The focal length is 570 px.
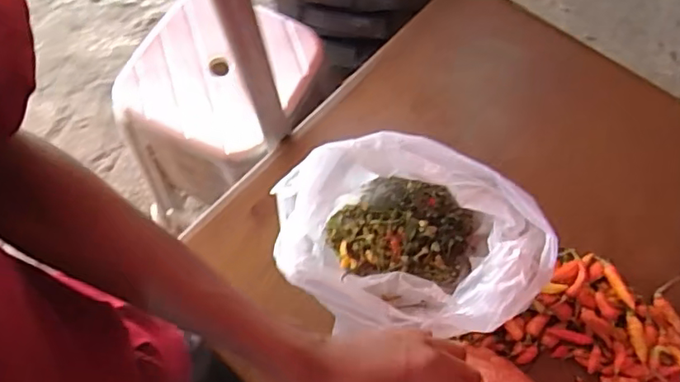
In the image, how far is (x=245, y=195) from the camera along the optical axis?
0.71 meters

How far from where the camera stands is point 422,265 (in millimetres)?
646

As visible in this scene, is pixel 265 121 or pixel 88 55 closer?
pixel 265 121

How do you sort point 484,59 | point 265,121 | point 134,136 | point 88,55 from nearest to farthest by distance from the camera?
point 265,121
point 484,59
point 134,136
point 88,55

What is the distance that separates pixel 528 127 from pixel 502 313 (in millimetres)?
283

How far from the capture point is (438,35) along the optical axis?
2.547ft

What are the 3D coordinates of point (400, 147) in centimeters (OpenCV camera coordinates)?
(6.0, -4.3, 56.5)

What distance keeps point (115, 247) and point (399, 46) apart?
547 millimetres

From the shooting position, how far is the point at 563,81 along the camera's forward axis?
2.412 feet

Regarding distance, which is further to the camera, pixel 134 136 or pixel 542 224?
pixel 134 136

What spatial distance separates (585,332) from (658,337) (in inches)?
2.74

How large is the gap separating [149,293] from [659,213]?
1.852ft

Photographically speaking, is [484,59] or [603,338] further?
[484,59]

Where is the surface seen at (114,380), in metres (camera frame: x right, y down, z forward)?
(-0.150, 0.126, 0.375)

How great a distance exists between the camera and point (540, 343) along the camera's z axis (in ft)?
1.99

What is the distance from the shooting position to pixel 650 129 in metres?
0.69

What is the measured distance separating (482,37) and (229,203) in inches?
15.62

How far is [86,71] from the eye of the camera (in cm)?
171.4

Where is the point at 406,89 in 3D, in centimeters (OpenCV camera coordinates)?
(8.9, -13.7, 76.7)

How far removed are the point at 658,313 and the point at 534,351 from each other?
13.6cm

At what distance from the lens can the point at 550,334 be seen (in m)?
0.61

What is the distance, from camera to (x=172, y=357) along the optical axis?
48.3 centimetres

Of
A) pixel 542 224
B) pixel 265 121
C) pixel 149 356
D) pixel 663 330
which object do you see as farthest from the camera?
pixel 265 121
